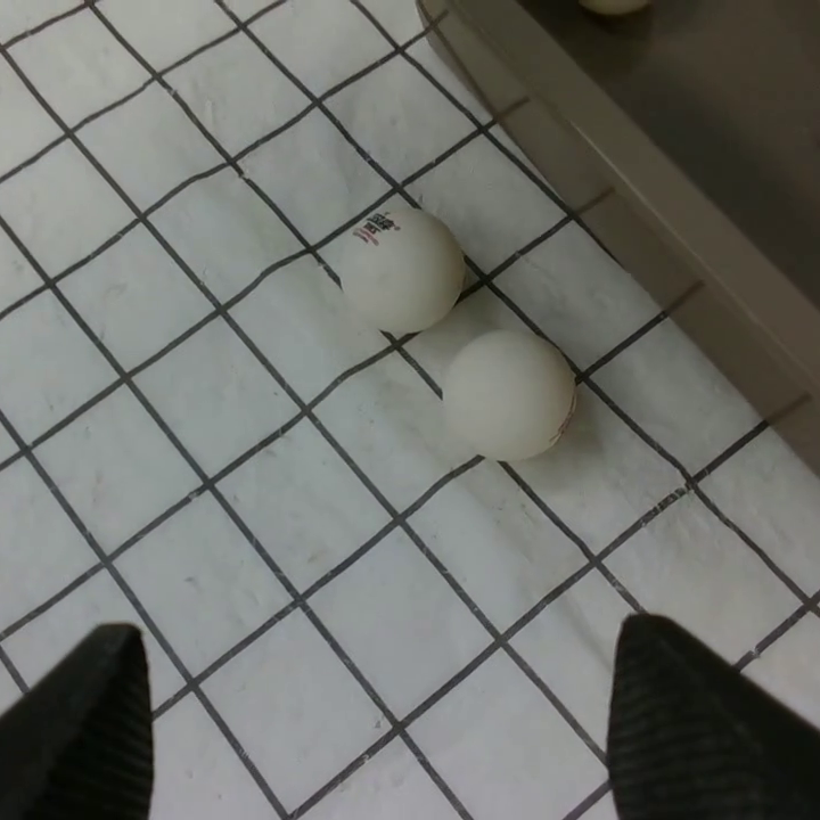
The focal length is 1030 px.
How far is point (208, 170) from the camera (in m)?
0.375
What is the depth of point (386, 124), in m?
0.379
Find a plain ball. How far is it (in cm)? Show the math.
Position in the image: (510, 377)
Edges: (459, 354), (560, 435)
Apparent span = √((560 - 459)² + (435 - 354)²) = 129 px
Actual span ≈ 3.9 cm
Depth = focal length × actual span / apparent span = 1030 × 3.9 / 129 = 31.1 cm
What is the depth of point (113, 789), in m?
0.103
